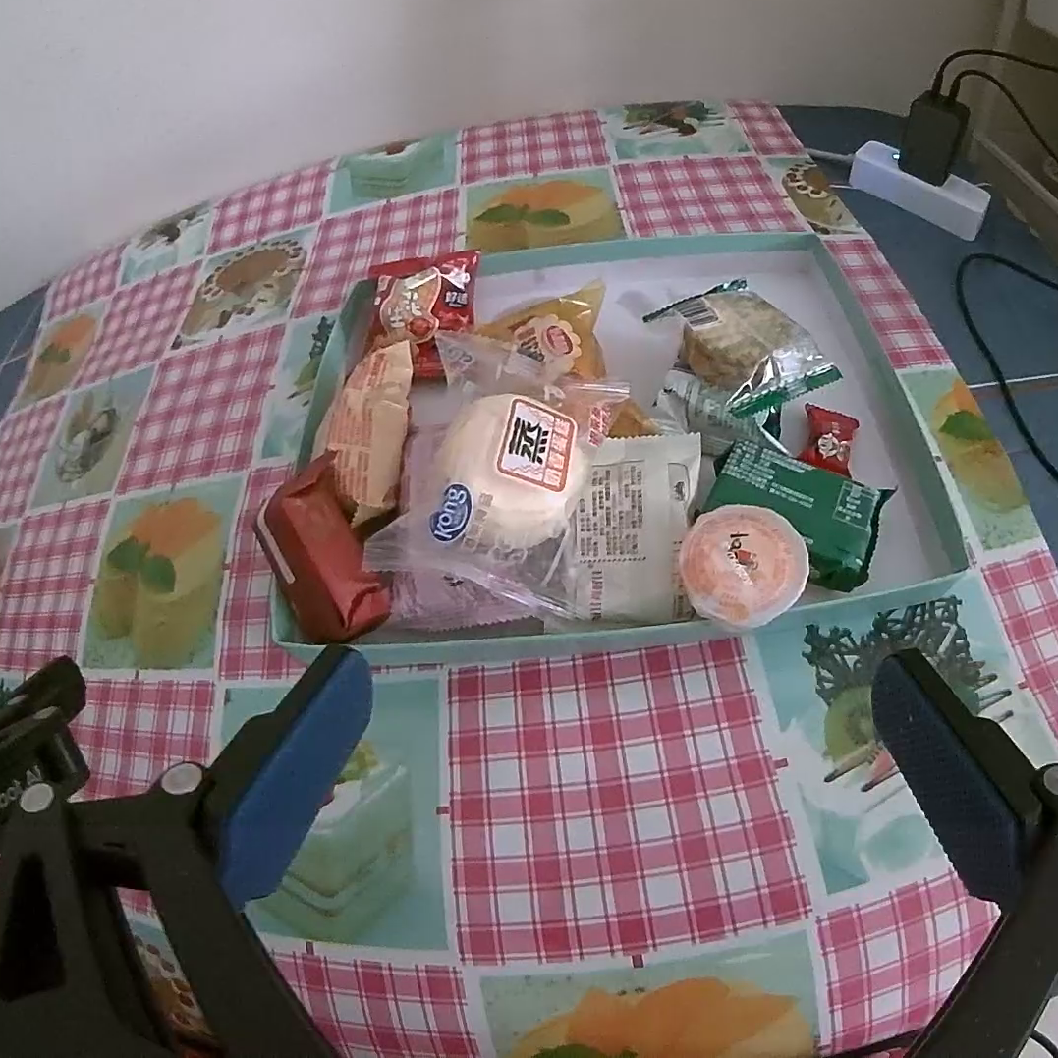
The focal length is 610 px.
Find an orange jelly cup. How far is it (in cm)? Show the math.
Pixel: (742, 563)
Opposite edges: (679, 568), (808, 568)
Span in pixels = 808 - 679 = 129 px
Physical span ≈ 4.8 cm
Distance = focal length × physical span / span in pixels = 610 × 4.8 / 129 = 22.7 cm
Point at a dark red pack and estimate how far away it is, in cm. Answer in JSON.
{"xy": [322, 553], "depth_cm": 21.2}
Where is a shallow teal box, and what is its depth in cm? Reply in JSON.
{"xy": [893, 421], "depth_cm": 28.2}
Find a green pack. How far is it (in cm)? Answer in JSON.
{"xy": [799, 509], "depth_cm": 24.0}
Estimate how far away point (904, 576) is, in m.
0.244
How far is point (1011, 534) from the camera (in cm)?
25.6
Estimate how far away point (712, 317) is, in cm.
27.2
